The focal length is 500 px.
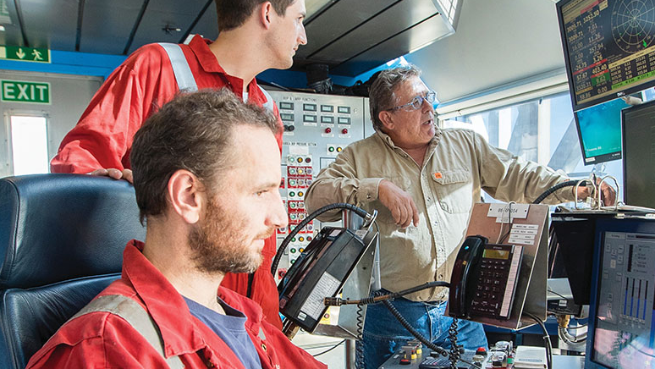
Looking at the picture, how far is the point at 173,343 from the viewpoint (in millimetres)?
789

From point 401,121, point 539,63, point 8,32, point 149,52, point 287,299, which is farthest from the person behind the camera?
point 8,32

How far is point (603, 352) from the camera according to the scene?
1.02 metres

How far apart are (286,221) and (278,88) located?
327cm

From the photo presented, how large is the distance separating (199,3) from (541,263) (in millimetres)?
2836

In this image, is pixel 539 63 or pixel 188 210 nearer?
pixel 188 210

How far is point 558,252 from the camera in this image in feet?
4.01

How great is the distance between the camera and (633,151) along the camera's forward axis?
1.30 meters

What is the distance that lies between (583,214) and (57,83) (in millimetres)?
4352

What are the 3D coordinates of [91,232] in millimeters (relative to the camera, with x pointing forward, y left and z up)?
(1041, 470, -97)

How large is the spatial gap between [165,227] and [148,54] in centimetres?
85

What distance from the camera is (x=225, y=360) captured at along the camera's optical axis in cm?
85

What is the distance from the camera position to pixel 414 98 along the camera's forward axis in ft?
6.38

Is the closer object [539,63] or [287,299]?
[287,299]

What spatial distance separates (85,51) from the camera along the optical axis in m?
4.28

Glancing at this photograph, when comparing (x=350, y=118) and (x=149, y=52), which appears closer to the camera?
(x=149, y=52)

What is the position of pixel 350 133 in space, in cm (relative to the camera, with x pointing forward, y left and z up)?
(431, -21, 44)

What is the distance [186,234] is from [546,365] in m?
0.91

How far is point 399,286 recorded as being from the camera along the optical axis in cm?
182

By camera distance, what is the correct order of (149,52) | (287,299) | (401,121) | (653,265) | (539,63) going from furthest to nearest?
1. (539,63)
2. (401,121)
3. (149,52)
4. (287,299)
5. (653,265)

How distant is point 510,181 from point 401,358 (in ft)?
2.87

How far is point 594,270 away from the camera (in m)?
1.06

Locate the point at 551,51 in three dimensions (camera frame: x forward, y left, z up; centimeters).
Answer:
(303, -140, 83)
